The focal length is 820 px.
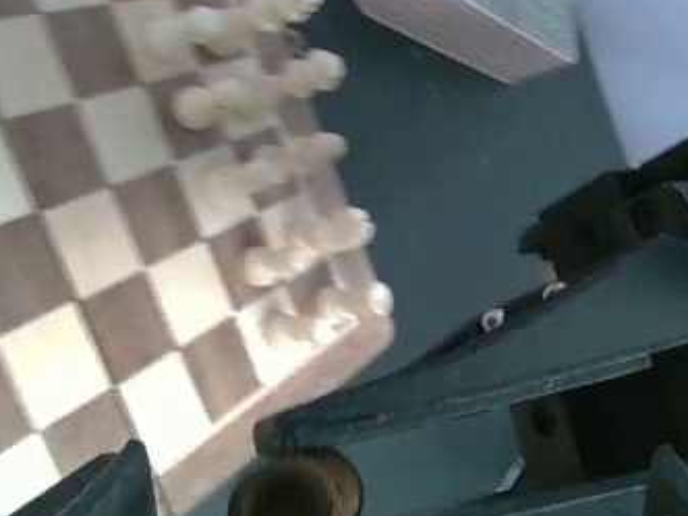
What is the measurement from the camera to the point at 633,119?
2.413 ft

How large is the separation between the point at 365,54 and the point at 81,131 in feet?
0.671

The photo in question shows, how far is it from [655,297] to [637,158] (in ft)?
2.170

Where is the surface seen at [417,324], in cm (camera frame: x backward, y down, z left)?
(-44.0, 3.5, -4.0)

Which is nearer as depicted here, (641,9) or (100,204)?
(100,204)

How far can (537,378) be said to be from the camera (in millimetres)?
132

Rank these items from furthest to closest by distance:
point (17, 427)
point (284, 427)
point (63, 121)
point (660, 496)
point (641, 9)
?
1. point (641, 9)
2. point (63, 121)
3. point (17, 427)
4. point (284, 427)
5. point (660, 496)

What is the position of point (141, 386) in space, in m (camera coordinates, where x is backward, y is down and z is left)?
(-0.280, 0.043, 0.067)

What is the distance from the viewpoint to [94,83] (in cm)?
28.2

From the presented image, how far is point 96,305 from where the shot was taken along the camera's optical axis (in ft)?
0.891

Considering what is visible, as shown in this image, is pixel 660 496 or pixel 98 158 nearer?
pixel 660 496

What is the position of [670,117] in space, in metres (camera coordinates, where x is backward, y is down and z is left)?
(-0.718, -0.128, -0.297)

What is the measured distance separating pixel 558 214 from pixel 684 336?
0.195 ft

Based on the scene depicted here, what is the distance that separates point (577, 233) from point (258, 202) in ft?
0.566

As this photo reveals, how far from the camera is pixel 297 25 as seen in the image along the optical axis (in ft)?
1.322

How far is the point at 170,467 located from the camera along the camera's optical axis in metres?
0.284

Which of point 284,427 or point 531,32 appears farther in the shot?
point 531,32

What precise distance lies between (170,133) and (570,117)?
417 mm

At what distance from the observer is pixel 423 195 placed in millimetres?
462

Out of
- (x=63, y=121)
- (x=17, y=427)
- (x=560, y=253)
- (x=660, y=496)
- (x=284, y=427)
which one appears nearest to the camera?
(x=660, y=496)

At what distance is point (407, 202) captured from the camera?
1.479 ft

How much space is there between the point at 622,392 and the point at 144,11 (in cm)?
22.3

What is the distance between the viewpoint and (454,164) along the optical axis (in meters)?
0.492
